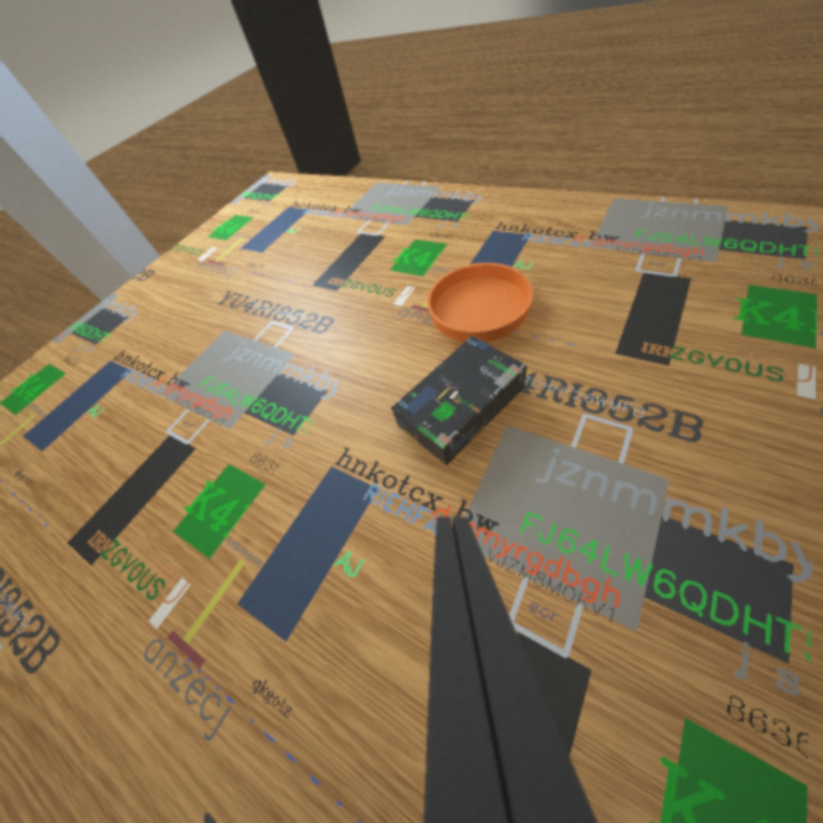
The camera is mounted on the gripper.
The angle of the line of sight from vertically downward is 36°.
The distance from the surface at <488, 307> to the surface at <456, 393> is 13cm.
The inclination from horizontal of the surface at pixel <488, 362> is 0°.
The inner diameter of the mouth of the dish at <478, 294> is 9cm.
